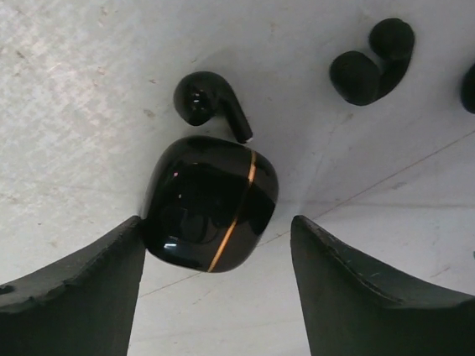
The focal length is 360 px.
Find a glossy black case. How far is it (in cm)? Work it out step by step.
Pixel: (210, 202)
Opposite edges: (191, 269), (227, 141)
Size in the image = sqrt((227 - 191)^2 + (269 - 141)^2) = 133 px
Real size: about 4.7 cm
Distance = focal length * real size / size in the image = 360 * 4.7 / 133 = 12.7 cm
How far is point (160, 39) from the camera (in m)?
0.112
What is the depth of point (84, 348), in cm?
8.3
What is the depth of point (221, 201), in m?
0.119
